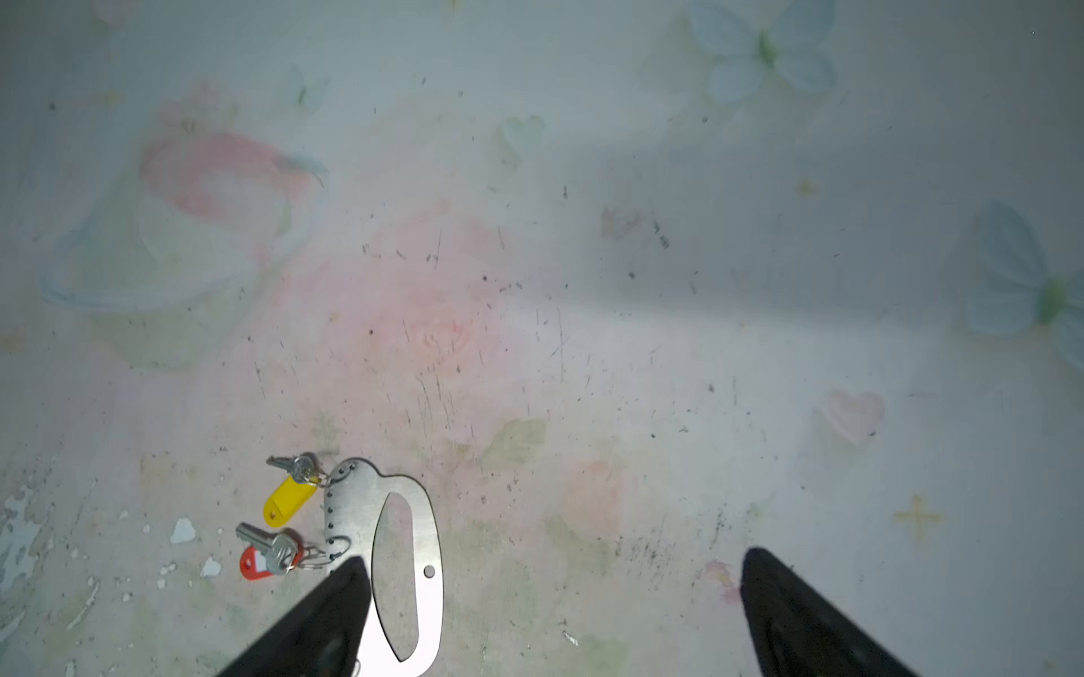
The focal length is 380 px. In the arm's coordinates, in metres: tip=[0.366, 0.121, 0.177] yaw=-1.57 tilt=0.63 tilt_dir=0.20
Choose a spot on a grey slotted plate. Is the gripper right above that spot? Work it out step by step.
Grey slotted plate: pixel (355, 497)
Going straight down, the gripper lands at: (581, 471)
Error right in the picture ≈ -0.163 m
Error up in the picture ≈ -0.019 m
Picture right, in the arm's axes = (cos(yaw), sin(yaw)) = (cos(-1.57), sin(-1.57)) = (0.001, -1.000)
Picture up, in the arm's axes = (-sin(yaw), cos(yaw)) = (1.000, 0.001)
Move = error right · picture right + error up · picture up = -0.163 · (0.001, -1.000) + (-0.019) · (1.000, 0.001) = (-0.019, 0.163) m
Target = tip + move = (0.366, 0.121) + (-0.019, 0.163) = (0.347, 0.284) m
Distance to move = √((-0.019)² + 0.163²) = 0.164 m
Lined up (within 0.02 m)? 0.164 ≥ 0.02, so no
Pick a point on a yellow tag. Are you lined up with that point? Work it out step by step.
Yellow tag: pixel (291, 495)
Going straight down, the gripper lands at: (581, 471)
Error right in the picture ≈ -0.213 m
Error up in the picture ≈ -0.018 m
Picture right, in the arm's axes = (cos(yaw), sin(yaw)) = (cos(-1.57), sin(-1.57)) = (0.001, -1.000)
Picture up, in the arm's axes = (-sin(yaw), cos(yaw)) = (1.000, 0.001)
Move = error right · picture right + error up · picture up = -0.213 · (0.001, -1.000) + (-0.018) · (1.000, 0.001) = (-0.018, 0.213) m
Target = tip + move = (0.366, 0.121) + (-0.018, 0.213) = (0.348, 0.334) m
Distance to move = √((-0.018)² + 0.213²) = 0.214 m
Lined up (within 0.02 m)? 0.214 ≥ 0.02, so no
